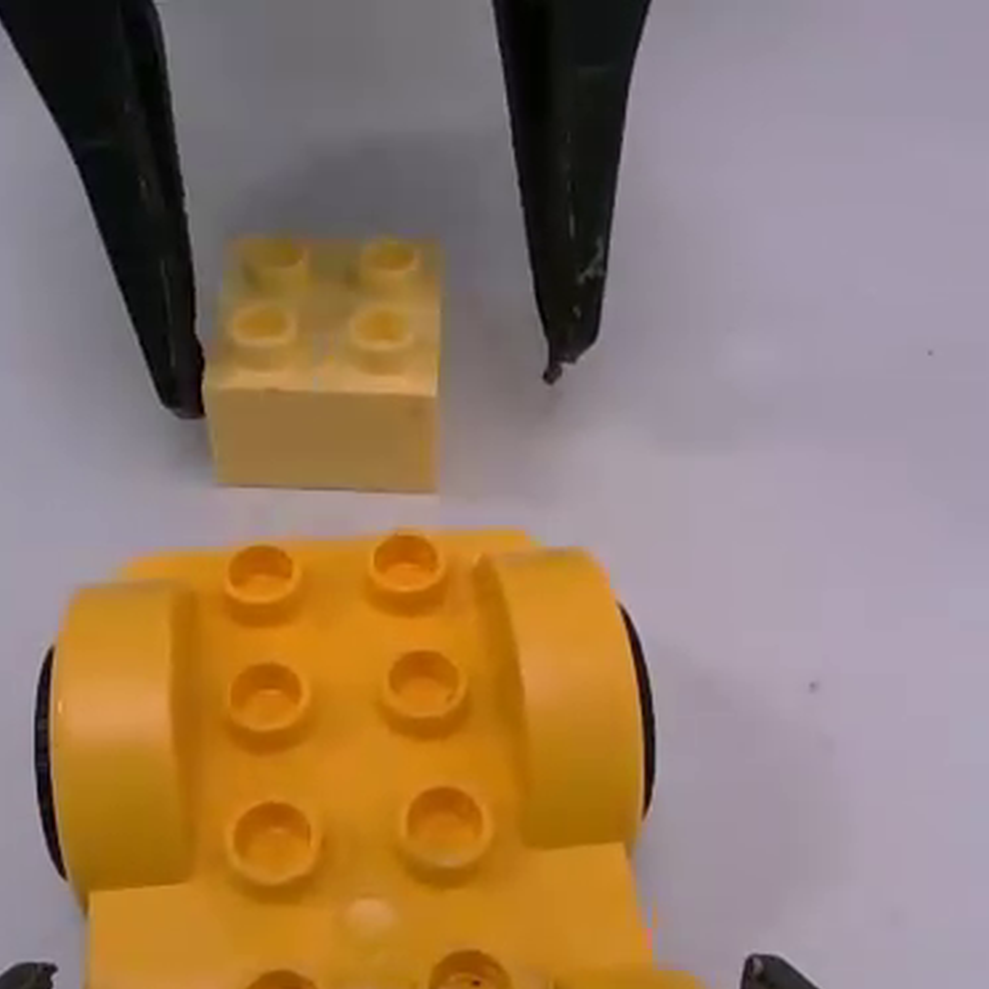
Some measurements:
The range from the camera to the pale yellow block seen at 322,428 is 15 centimeters.
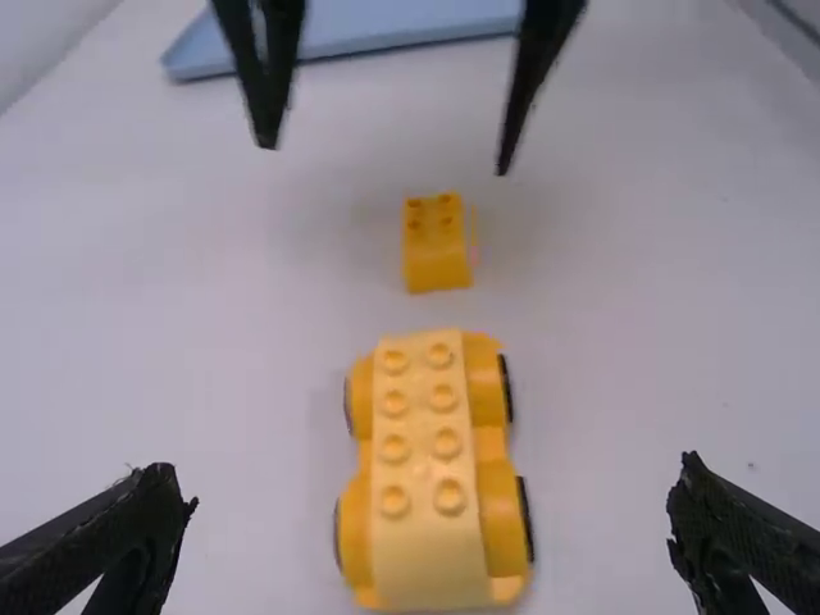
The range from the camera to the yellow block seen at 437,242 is 24 centimeters.
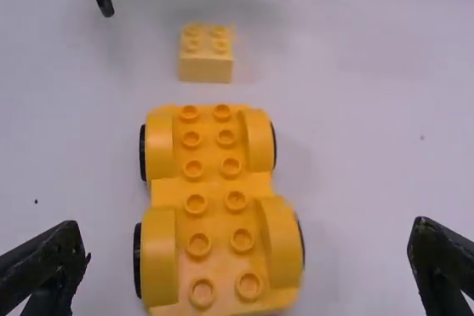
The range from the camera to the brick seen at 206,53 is 20 centimeters.
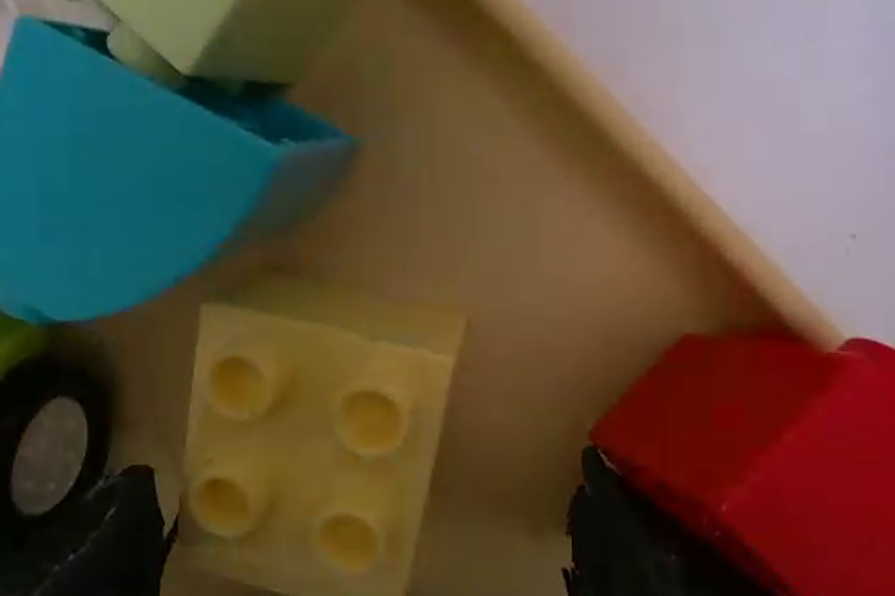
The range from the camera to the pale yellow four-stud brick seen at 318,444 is 9 centimeters.
